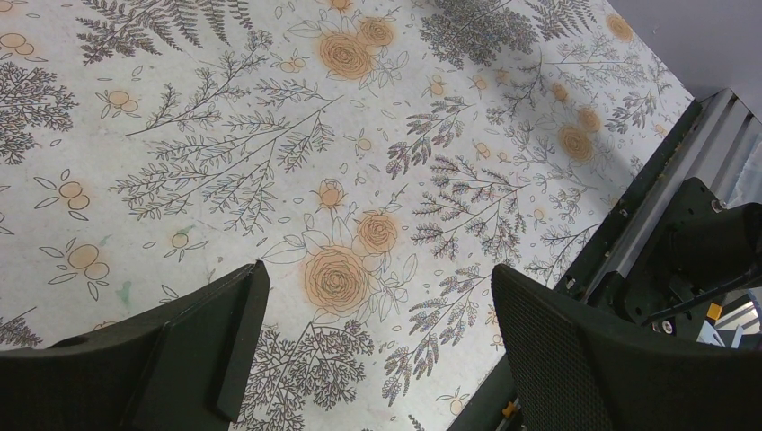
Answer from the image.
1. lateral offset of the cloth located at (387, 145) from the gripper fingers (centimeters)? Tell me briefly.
Looks like 0.5 centimetres right.
